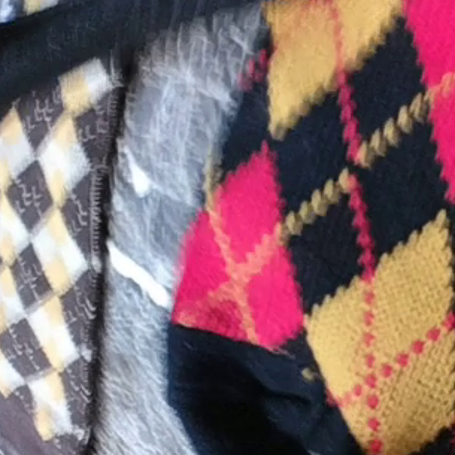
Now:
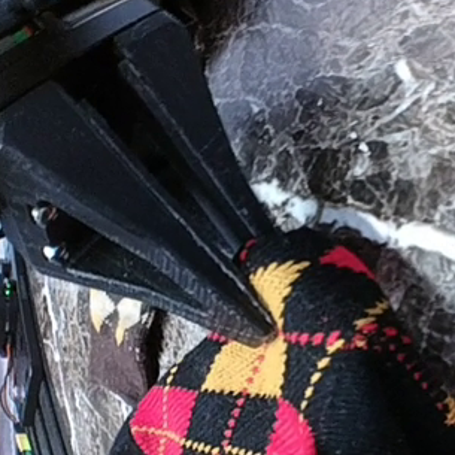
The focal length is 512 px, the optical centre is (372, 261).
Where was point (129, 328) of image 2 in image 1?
[57, 434]
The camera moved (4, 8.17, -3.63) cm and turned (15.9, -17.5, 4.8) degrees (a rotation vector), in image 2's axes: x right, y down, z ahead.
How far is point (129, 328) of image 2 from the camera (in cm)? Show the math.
Same point in image 1: (57, 434)
Lens distortion: too large to triangulate
Depth ≈ 18.5 cm
